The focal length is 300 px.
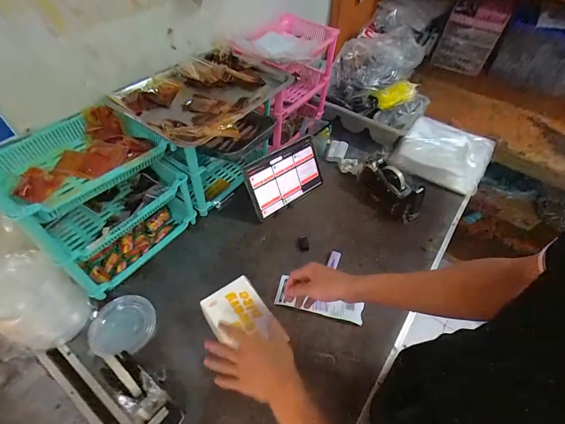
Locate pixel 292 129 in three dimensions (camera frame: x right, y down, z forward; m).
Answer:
(0.034, -0.290, 1.045)

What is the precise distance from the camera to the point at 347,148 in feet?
3.330

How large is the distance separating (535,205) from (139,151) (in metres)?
1.768

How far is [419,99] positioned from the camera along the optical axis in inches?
40.74

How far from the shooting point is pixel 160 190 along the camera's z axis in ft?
2.195

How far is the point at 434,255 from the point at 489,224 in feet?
3.316

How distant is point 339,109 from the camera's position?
1043 mm

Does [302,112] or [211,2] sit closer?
[211,2]

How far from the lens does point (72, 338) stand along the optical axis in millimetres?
640

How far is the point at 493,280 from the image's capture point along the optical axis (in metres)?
0.429

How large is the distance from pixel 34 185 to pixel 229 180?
51.9 cm

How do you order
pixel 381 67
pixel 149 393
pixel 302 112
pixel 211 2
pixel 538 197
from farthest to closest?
1. pixel 538 197
2. pixel 302 112
3. pixel 381 67
4. pixel 211 2
5. pixel 149 393

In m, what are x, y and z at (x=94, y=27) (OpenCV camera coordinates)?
(-0.354, -0.346, 0.561)

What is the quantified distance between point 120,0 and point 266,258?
25.34 inches

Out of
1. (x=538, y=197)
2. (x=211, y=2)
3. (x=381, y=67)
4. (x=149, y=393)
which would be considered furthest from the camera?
(x=538, y=197)

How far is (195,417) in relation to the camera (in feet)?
1.832

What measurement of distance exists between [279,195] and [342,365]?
462 mm

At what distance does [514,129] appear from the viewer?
3.643 ft

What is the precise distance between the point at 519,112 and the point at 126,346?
148.6 cm

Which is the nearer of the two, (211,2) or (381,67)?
(211,2)

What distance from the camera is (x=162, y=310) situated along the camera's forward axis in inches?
28.14

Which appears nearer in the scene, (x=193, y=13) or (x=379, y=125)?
(x=193, y=13)

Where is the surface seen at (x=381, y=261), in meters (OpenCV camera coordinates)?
(0.269, 0.135, 0.812)
